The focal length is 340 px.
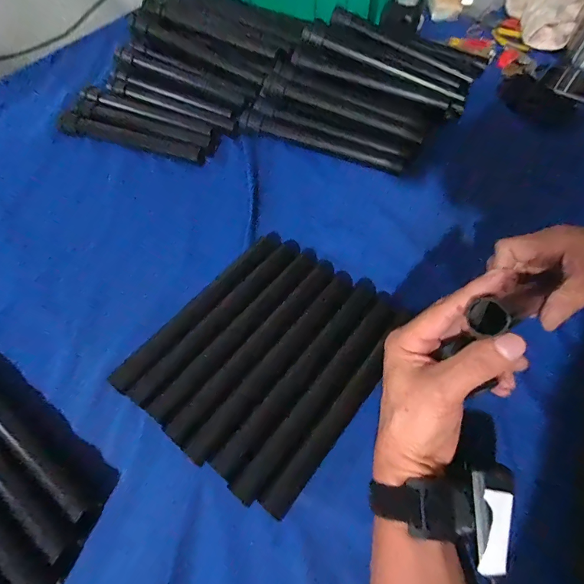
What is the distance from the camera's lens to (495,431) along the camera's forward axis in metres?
0.298

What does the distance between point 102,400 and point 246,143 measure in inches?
15.39

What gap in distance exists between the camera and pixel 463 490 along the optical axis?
25.4 centimetres

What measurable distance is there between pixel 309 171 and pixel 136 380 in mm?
344

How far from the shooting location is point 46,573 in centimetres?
25.8

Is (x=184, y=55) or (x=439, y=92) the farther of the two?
(x=184, y=55)

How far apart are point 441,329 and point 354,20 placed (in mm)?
564

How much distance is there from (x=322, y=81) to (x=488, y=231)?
336 millimetres

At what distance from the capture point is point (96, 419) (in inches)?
12.96

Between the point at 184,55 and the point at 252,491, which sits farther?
the point at 184,55

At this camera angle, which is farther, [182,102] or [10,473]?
[182,102]

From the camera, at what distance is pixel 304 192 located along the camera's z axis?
466 mm

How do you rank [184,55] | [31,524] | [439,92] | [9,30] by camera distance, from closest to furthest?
[31,524] < [439,92] < [184,55] < [9,30]

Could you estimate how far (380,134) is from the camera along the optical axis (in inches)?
19.01

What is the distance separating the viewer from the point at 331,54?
0.533m

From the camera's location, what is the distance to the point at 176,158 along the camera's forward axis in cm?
49.9

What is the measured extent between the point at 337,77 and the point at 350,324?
1.317 feet

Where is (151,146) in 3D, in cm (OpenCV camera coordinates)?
(-21.1, -21.9, 51.5)

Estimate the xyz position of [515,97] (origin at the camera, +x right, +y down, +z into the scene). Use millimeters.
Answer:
(363, -315, 556)

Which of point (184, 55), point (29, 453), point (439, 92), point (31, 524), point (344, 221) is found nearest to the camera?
point (31, 524)

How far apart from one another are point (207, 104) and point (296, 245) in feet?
1.040

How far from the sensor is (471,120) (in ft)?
1.734

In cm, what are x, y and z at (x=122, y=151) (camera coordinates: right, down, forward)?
(-25.6, -21.1, 51.8)
